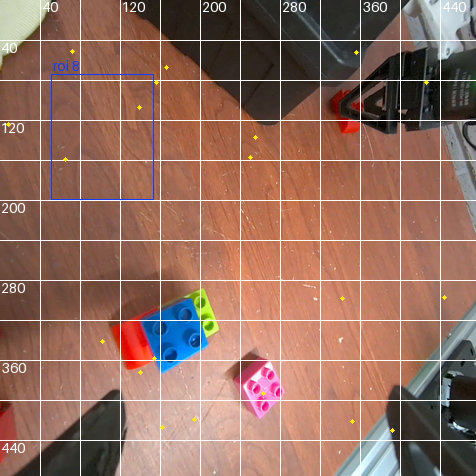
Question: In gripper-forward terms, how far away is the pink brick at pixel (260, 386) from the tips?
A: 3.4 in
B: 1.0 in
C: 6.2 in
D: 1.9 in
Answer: A

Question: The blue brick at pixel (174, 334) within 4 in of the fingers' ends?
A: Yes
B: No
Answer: A

